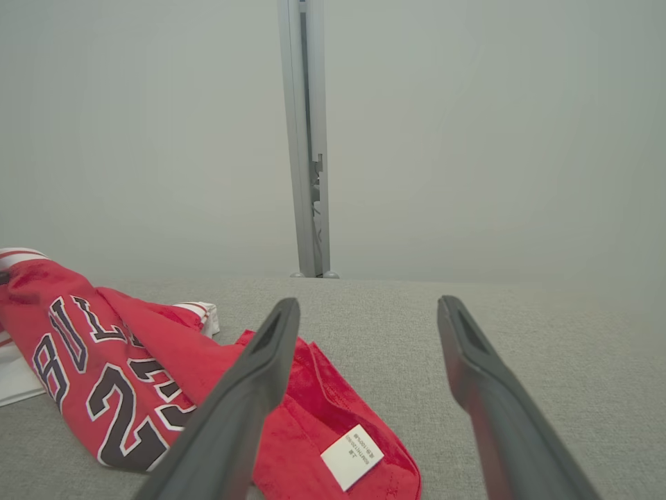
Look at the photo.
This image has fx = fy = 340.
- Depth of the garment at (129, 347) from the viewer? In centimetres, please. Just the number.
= 26.1
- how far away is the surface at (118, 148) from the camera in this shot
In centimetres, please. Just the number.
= 74.3
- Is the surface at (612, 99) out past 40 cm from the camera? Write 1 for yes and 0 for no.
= 1
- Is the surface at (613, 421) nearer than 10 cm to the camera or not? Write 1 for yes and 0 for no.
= 0
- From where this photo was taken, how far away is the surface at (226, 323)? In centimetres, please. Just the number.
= 36.8
